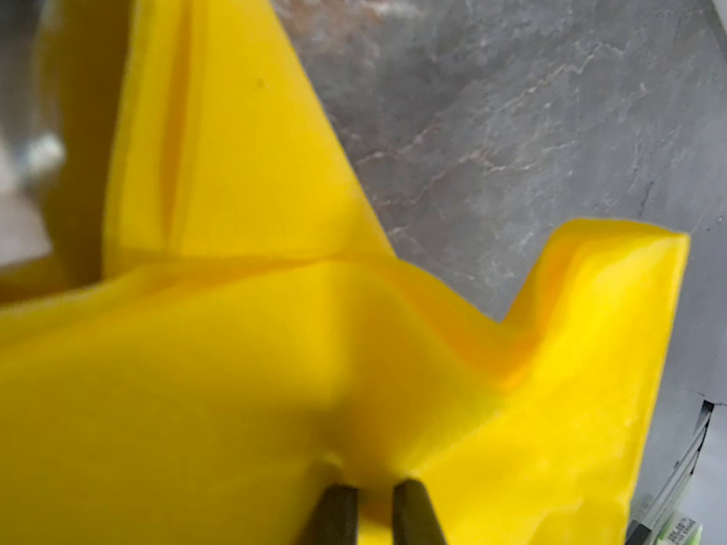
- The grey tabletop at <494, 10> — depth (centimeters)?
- 10.1cm
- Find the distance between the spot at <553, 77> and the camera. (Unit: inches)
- 4.9in
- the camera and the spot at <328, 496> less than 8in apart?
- yes
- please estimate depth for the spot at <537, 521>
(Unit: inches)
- 4.3in
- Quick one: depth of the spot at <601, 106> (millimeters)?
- 150mm
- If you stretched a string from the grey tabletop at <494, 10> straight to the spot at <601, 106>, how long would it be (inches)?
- 2.6in
